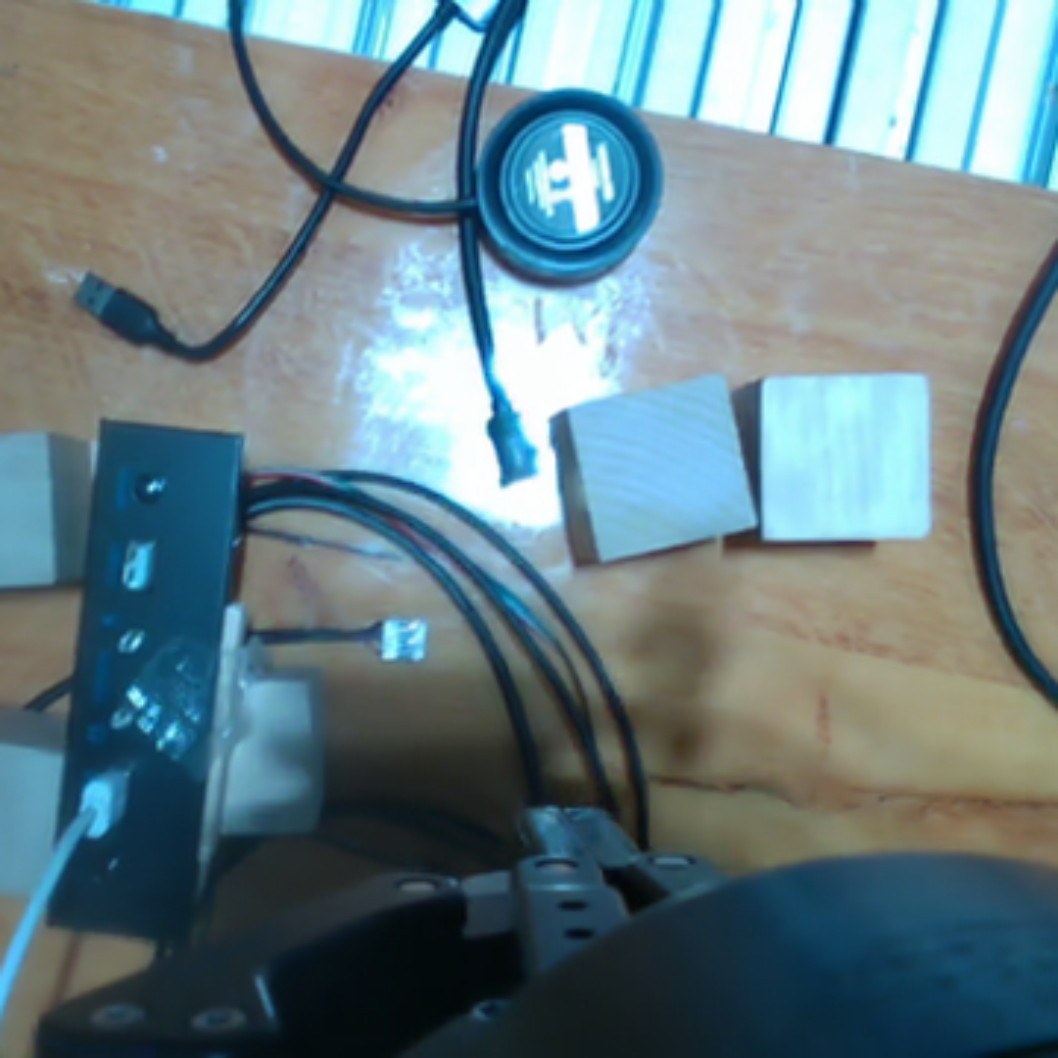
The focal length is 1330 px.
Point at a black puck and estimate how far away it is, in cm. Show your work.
Pixel: (571, 151)
Endpoints: (570, 92), (570, 280)
Span in pixels = 280 − 92 = 188 px
Actual span ≈ 6.0 cm
Depth = focal length × actual span / span in pixels = 1330 × 6.0 / 188 = 42.4 cm
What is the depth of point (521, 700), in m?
0.455
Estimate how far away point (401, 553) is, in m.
0.456
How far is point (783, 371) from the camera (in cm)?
44.9
